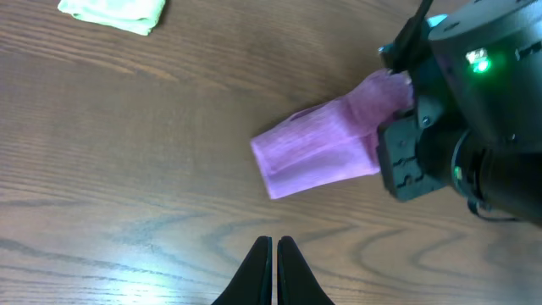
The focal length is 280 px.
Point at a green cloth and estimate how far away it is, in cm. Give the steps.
Pixel: (132, 15)
Opposite edges: (74, 17), (159, 17)
Size in the image = 159 − 74 = 85 px
Real size ≈ 11.6 cm
Distance = focal length × real size ÷ size in the image = 280 × 11.6 ÷ 85 = 38.2 cm
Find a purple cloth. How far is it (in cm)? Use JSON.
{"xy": [315, 152], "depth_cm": 37.4}
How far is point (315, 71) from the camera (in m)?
0.45
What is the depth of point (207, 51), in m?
0.42
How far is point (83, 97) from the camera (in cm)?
36.6
